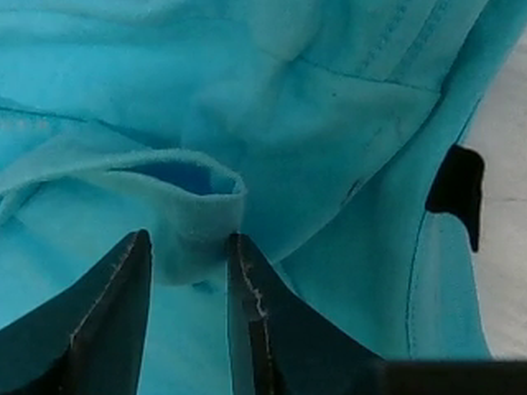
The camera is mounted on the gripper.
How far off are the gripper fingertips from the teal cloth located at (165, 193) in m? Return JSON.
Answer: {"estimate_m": 0.019}
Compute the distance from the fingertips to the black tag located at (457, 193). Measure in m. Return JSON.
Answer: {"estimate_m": 0.063}
